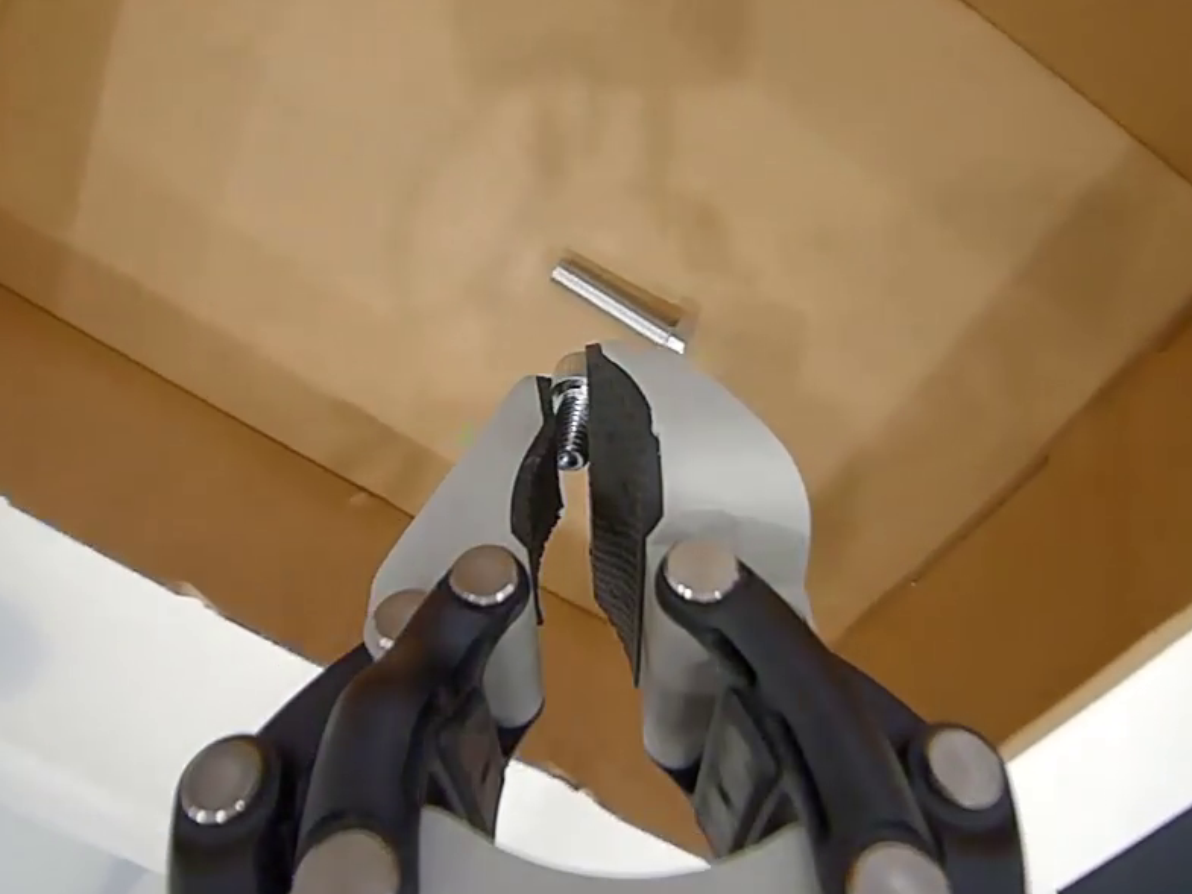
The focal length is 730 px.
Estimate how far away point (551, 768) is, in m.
0.191
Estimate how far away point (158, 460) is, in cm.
19.8
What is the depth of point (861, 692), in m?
0.076
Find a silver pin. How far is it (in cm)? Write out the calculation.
Position in the image: (617, 310)
Edges: (556, 264), (685, 347)
Apparent size = √((685 - 556)² + (347 - 264)²) = 153 px
True size ≈ 4.0 cm
Depth = focal length × true size / apparent size = 730 × 4.0 / 153 = 19.1 cm
